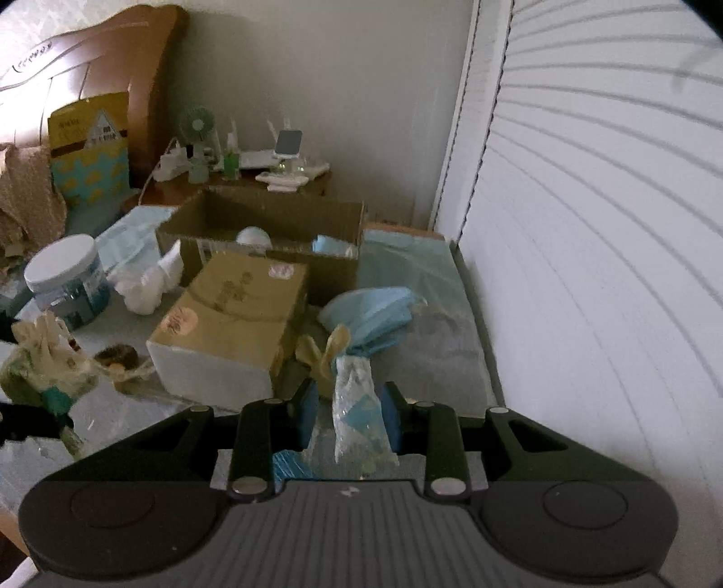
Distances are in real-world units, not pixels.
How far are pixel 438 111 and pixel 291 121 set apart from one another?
0.44 meters

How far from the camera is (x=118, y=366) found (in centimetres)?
23.7

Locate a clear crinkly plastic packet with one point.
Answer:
[357,403]

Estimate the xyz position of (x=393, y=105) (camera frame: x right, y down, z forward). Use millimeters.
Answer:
(125, -596, 845)

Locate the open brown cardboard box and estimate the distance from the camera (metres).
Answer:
[271,217], 0.432 metres

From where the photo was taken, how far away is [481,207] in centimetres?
44.6

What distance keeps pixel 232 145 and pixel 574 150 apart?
811 millimetres

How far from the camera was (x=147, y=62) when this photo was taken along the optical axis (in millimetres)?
641

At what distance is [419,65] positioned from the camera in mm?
760

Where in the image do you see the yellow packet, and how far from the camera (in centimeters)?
[88, 131], 59.7 centimeters

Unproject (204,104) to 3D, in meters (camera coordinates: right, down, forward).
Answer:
(-0.469, -0.659, 0.860)

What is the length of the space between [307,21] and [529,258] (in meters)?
0.94

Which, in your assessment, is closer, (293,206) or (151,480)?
(151,480)

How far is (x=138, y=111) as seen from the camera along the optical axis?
0.69 m

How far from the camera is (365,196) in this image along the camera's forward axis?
103.2 centimetres

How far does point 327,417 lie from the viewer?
0.25 meters

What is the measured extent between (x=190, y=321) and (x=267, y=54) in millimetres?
948

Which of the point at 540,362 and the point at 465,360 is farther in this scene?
the point at 465,360

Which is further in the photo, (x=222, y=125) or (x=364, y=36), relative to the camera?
(x=222, y=125)

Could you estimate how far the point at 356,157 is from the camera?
95.6cm
